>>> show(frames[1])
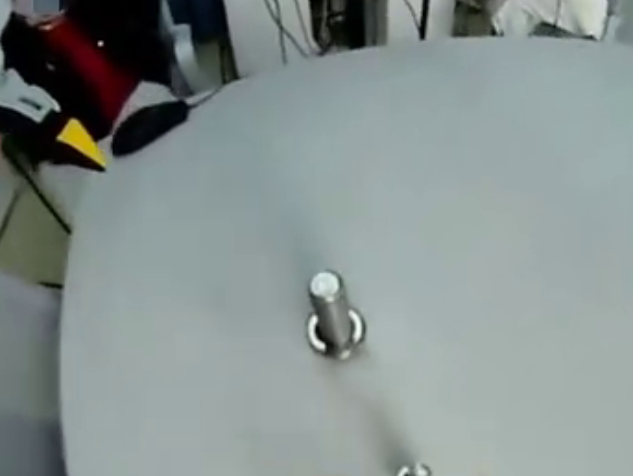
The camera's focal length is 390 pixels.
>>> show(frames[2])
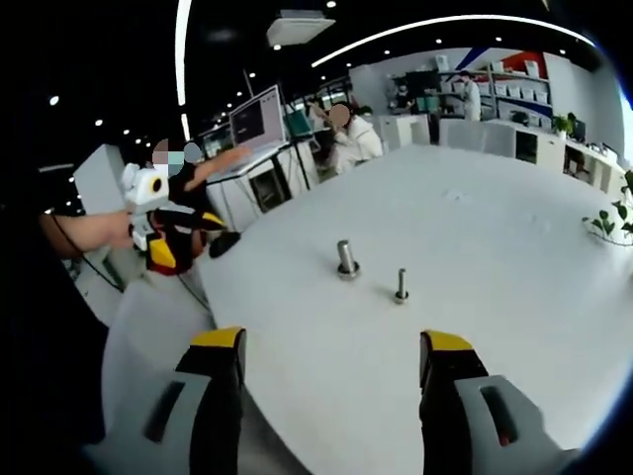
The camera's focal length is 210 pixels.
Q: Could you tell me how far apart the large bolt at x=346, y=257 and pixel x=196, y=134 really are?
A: It's about 465.4 centimetres.
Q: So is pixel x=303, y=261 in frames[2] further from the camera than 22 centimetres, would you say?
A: Yep
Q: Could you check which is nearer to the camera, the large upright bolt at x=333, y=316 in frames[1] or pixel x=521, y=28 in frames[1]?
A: The large upright bolt at x=333, y=316 in frames[1] is in front.
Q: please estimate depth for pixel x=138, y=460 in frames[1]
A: Around 21.4 centimetres.
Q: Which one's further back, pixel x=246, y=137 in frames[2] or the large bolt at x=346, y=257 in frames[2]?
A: The farther one is pixel x=246, y=137 in frames[2].
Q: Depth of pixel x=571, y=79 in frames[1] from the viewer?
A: Roughly 45.8 centimetres.
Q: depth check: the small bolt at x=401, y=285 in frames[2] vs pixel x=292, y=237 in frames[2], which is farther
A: Pixel x=292, y=237 in frames[2] is deeper.
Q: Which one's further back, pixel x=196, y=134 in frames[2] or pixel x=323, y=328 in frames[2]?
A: Pixel x=196, y=134 in frames[2] is farther.
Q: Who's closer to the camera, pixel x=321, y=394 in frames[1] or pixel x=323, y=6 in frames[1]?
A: Going with pixel x=321, y=394 in frames[1].
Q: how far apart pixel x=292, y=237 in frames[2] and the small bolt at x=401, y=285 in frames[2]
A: My estimate is 30.6 centimetres.
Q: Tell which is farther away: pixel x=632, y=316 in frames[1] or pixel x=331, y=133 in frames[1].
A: I think pixel x=331, y=133 in frames[1].
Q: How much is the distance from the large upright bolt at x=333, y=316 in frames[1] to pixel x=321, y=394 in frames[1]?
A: ~5.8 centimetres
